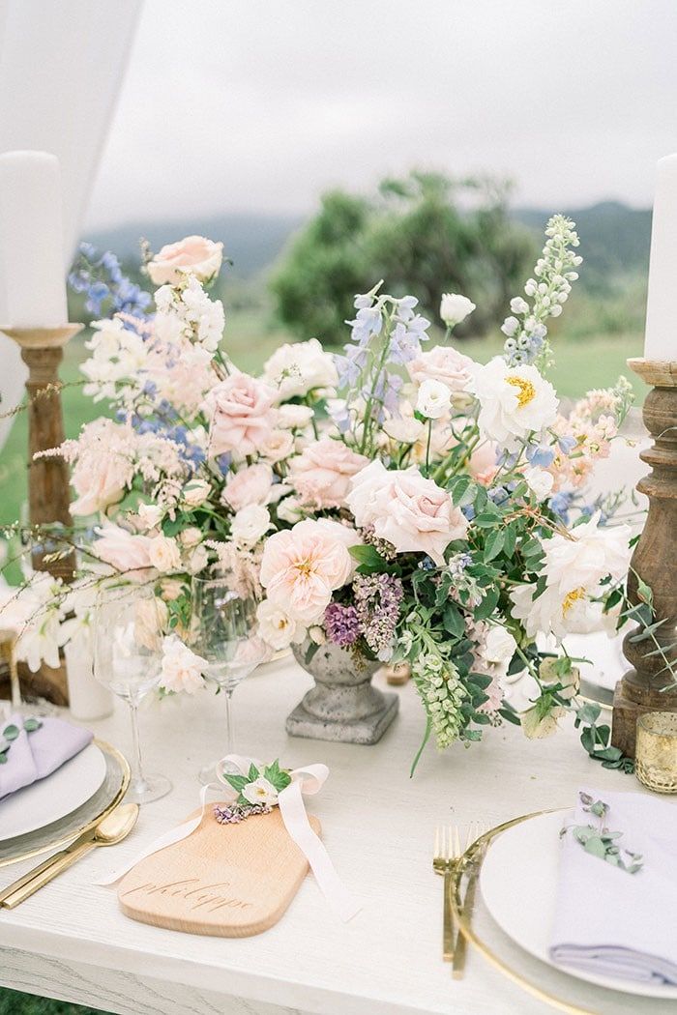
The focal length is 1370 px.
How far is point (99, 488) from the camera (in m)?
1.340
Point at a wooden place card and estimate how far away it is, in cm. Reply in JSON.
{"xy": [220, 878], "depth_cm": 111.7}
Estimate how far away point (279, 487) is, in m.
1.328
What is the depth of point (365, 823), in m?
1.211
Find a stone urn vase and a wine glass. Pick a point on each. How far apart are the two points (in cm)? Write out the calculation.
Stone urn vase: at (340, 697), depth ≈ 136.8 cm
Wine glass: at (131, 667), depth ≈ 124.8 cm
Difference in the image plane ≈ 19.6 cm
Depth difference = 136.8 − 124.8 = 12.0 cm
Total distance = √(difference in the image plane² + depth difference²) = √(19.6² + 12.0²) = 23.0 cm
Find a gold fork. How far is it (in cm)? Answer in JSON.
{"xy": [447, 869], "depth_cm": 112.4}
